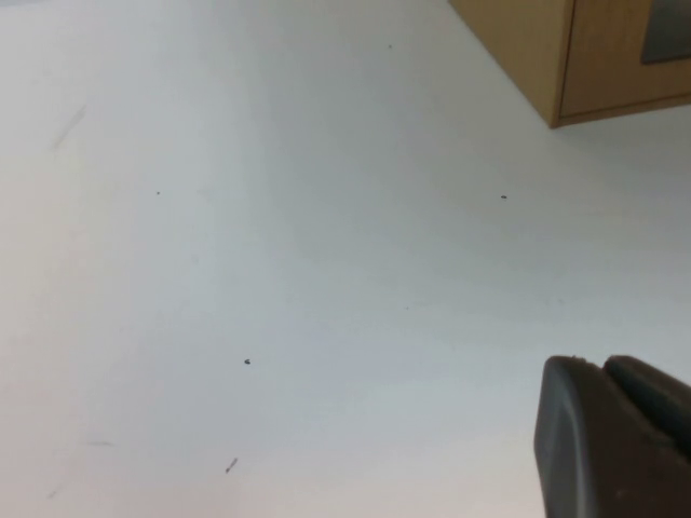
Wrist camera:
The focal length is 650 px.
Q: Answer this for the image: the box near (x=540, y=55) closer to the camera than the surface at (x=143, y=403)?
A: no
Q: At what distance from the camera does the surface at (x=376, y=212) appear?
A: about 36.3 cm
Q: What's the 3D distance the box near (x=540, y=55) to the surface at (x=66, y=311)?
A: about 31.1 cm
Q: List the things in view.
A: A pale surface with small dark marks, a brown box-like object, and part of a dark gripper.
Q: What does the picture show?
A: A mostly bare, pale surface with a few dark marks, a brown box-like object at the top right and dark gripper fingers at the bottom right.
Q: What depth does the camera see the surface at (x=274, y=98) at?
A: about 47.3 cm
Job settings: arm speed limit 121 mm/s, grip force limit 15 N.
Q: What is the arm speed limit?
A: The arm speed limit is 121 mm/s.
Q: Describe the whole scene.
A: A pale, whitish surface fills most of the view, marked with a few dark specks and faint scuffs. Part of a brown box-like object with a grey patch on its side sits at the top right. Dark gripper fingers reach in from the bottom right corner.
